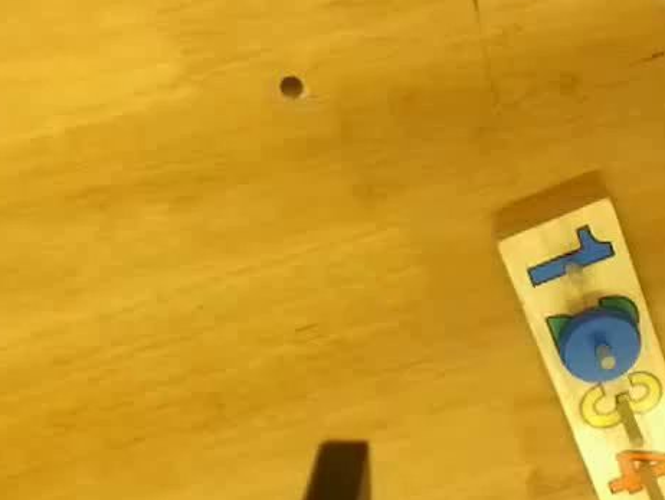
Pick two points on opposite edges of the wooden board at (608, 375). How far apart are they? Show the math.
Real size ≈ 5.6 cm
Opposite edges: (555, 395), (664, 356)
Size in the image = √((664 - 555)² + (395 - 356)²) = 116 px
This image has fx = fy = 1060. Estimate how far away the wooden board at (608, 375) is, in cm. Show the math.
Depth = focal length · real size / size in the image = 1060 · 5.6 / 116 = 51.2 cm
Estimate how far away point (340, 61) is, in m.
0.427
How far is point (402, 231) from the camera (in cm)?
46.8
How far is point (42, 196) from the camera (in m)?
0.442
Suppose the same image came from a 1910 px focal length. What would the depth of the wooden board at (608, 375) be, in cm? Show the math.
Depth = focal length · real size / size in the image = 1910 · 5.6 / 116 = 92.2 cm
